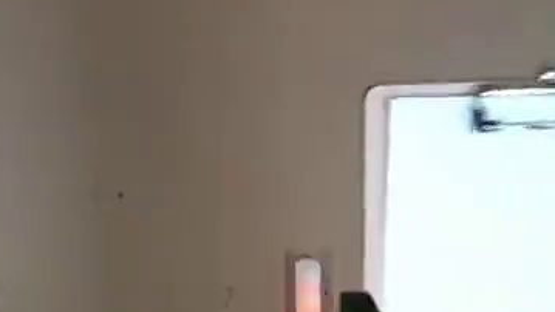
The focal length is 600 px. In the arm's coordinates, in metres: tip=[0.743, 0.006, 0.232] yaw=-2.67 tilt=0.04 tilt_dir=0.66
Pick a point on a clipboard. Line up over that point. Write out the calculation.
Clipboard: at (529, 263)
Spot straight below the gripper: (204, 129)
Gap right in the picture ≈ 0.209 m
Gap up in the picture ≈ -0.089 m
Picture right, in the arm's axes = (cos(yaw), sin(yaw)) = (cos(-2.67), sin(-2.67)) = (-0.891, -0.454)
Picture up, in the arm's axes = (-sin(yaw), cos(yaw)) = (0.454, -0.891)
Move = gap right · picture right + gap up · picture up = 0.209 · (-0.891, -0.454) + (-0.089) · (0.454, -0.891) = (-0.227, -0.016) m
Goal = tip + move = (0.743, 0.006) + (-0.227, -0.016) = (0.516, -0.010) m
Distance to move = √((-0.227)² + (-0.016)²) = 0.228 m
Already lined up (within 0.02 m)? 0.228 ≥ 0.02, so no
